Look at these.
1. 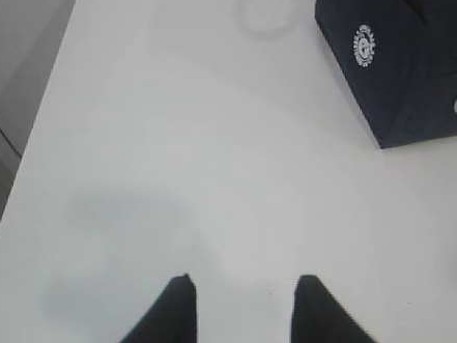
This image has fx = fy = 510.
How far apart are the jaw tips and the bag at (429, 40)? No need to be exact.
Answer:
Approx. 12 inches.
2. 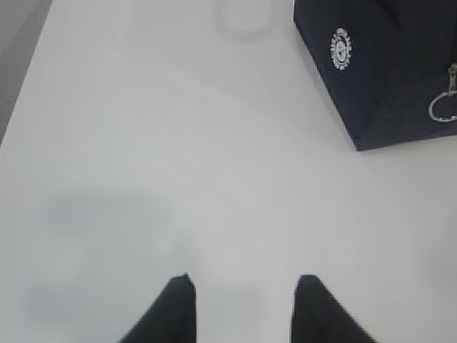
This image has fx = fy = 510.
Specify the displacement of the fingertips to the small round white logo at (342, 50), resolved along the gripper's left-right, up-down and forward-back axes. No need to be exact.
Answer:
Right: 3 inches, up: 1 inch, forward: 13 inches.
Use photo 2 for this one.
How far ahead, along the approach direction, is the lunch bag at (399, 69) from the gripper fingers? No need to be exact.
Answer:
Approx. 11 inches.
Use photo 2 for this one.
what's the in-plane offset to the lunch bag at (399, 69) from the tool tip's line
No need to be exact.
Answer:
Right: 5 inches, up: 1 inch.
